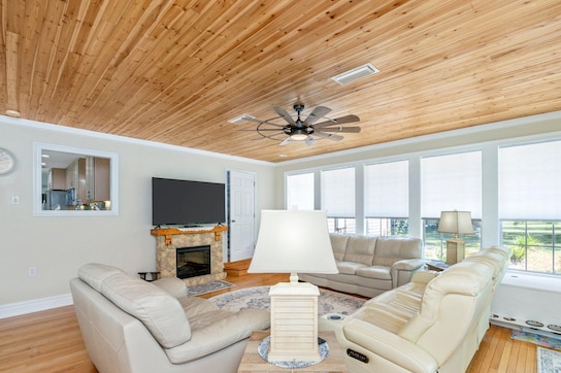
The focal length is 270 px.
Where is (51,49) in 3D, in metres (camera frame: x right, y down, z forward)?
(-1.75, -1.04, 2.28)

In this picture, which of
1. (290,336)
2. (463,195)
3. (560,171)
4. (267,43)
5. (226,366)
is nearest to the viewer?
(290,336)

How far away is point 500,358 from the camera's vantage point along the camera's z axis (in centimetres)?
240

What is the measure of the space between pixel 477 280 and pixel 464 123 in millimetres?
3252

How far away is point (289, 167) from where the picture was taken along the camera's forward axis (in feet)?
23.5

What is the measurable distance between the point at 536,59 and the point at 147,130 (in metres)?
4.73

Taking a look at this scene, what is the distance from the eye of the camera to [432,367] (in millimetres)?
1371

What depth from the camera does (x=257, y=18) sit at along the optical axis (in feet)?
5.95

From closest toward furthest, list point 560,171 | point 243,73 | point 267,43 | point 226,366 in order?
1. point 226,366
2. point 267,43
3. point 243,73
4. point 560,171

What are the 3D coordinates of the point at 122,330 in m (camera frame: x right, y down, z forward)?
(-0.81, 0.74, 1.42)

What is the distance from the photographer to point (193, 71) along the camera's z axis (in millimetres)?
2539

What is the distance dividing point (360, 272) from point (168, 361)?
3.25m

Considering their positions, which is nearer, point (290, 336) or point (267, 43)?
point (290, 336)

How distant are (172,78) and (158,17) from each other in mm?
861

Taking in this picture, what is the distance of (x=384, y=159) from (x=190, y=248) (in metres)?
4.14

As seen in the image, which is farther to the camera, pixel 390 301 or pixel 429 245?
pixel 429 245

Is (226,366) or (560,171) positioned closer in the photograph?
(226,366)

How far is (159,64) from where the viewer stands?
2.43 meters

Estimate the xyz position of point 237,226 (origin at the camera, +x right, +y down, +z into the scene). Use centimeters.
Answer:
(-101, 98, 666)

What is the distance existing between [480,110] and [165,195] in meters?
5.12

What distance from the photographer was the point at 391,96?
2945mm

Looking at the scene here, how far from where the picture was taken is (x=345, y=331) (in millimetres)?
1685

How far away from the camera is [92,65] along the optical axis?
8.19 feet
